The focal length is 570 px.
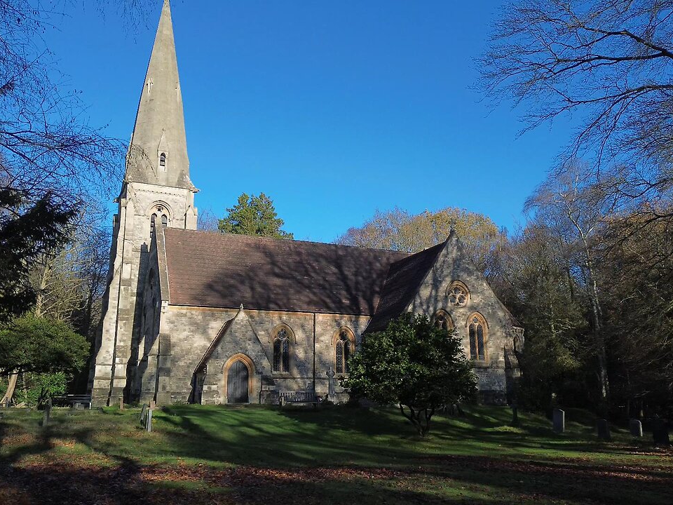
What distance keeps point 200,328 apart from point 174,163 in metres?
14.6

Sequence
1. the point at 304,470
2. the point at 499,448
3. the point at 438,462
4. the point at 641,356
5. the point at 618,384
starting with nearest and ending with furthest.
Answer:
1. the point at 304,470
2. the point at 438,462
3. the point at 499,448
4. the point at 641,356
5. the point at 618,384

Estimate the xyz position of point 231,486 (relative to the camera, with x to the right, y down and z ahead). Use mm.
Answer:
(-1709, 3815, 9362)

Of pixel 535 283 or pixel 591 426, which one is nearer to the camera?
pixel 591 426

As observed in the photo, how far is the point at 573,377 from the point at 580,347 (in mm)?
2116

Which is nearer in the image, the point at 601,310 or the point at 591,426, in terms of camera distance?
the point at 591,426

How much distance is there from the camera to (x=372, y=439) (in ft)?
61.5

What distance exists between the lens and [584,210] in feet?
37.4

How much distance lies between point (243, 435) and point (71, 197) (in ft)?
43.9

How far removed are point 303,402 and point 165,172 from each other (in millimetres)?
19849

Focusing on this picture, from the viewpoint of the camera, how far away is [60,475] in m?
9.87

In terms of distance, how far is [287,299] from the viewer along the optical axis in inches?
1212

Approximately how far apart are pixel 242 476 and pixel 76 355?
24.6m

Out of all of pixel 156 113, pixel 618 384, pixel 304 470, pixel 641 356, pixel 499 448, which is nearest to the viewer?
pixel 304 470

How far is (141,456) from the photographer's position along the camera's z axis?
41.6 feet

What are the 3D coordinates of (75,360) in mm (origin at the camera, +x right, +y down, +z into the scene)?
(-14158, 5875, 31244)

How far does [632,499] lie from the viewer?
889cm

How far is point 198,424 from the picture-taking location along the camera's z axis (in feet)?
63.5

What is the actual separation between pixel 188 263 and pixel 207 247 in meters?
1.86

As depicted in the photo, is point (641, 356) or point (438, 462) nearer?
point (438, 462)

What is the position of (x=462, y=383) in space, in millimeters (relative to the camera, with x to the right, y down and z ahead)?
(4056, 4213, 18379)

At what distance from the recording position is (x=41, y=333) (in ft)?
94.9

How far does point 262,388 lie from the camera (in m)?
26.6
